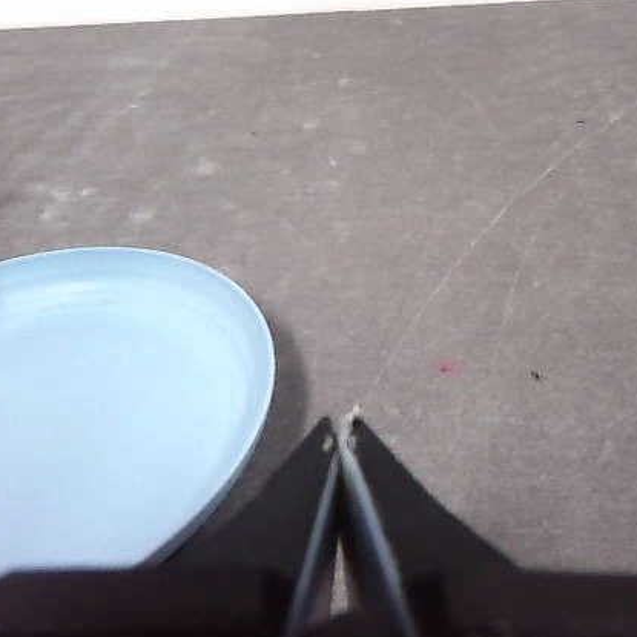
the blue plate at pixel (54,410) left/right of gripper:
Left.
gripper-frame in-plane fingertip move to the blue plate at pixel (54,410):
Left: 11.9cm; down: 7.4cm.
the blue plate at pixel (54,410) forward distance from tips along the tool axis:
13.8cm.
